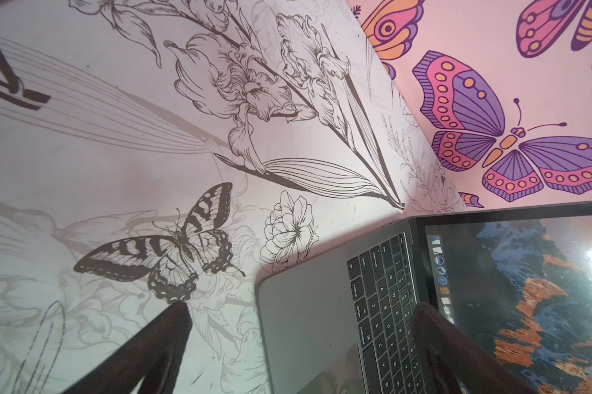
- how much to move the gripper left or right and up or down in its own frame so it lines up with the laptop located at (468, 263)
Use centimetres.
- Right by 18.9cm and down by 10.2cm
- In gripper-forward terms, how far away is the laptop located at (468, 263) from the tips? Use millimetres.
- 132mm
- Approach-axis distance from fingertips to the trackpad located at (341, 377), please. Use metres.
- 0.048m
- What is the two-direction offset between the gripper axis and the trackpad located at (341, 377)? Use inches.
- Right by 1.4in and down by 5.8in
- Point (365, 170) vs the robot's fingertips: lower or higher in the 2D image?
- Higher
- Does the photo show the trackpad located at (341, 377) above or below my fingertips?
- Below
